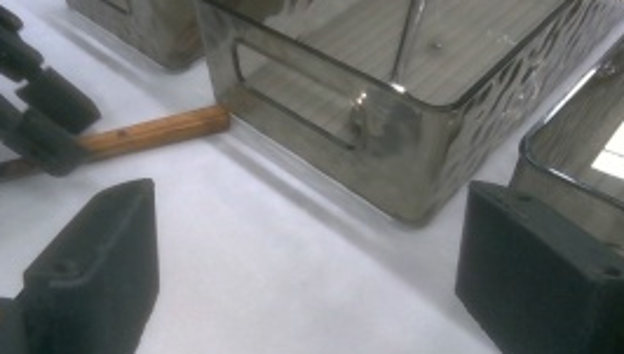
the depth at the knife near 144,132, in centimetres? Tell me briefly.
From the lens, the knife near 144,132 is about 27.9 centimetres away.
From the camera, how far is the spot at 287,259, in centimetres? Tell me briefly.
The spot at 287,259 sits 23.9 centimetres from the camera.
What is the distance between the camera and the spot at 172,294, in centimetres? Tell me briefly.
The z-distance from the camera to the spot at 172,294 is 22.6 centimetres.
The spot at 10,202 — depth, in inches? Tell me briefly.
The distance from the camera to the spot at 10,202 is 10.3 inches.
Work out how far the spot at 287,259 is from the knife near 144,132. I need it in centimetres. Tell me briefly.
The estimated distance from the knife near 144,132 to the spot at 287,259 is 11.2 centimetres.
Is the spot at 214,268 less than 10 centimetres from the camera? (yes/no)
No.
